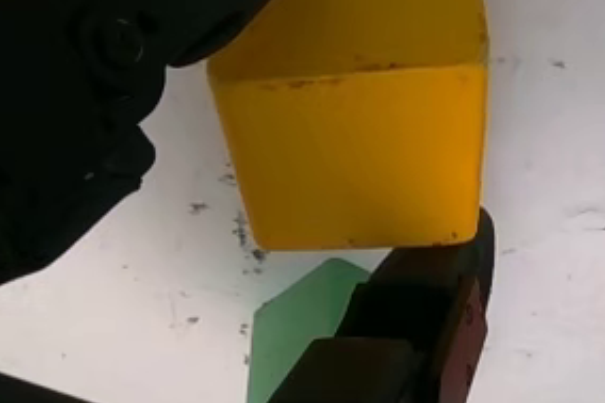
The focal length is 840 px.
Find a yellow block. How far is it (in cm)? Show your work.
Pixel: (358, 69)
Opposite edges: (209, 80), (486, 67)
Size in pixels = sqrt((486 - 209)^2 + (80 - 67)^2) = 277 px
Physical size ≈ 4.5 cm
Distance from the camera = focal length * physical size / size in pixels = 840 * 4.5 / 277 = 13.6 cm
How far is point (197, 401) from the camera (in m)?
0.354
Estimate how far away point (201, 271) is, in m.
0.272
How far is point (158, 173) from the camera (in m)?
0.233
